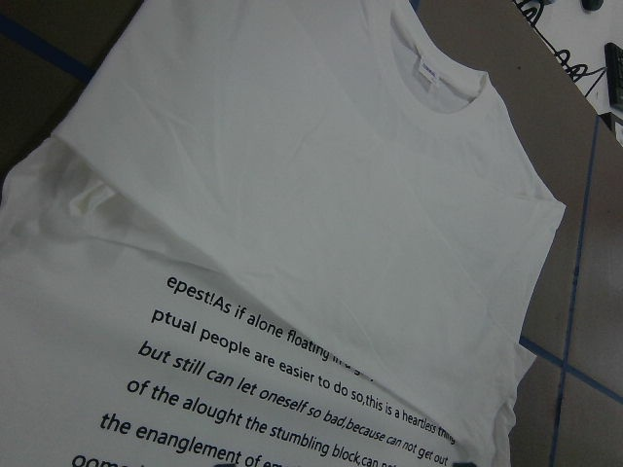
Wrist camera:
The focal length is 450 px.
depth at the spot at pixel x=581, y=111: 67.4 cm.
lens-to-spot at pixel x=24, y=35 distance: 25.0 cm.
the spot at pixel x=327, y=17 depth from viewpoint: 38.5 cm.
the spot at pixel x=22, y=332 depth: 23.6 cm.
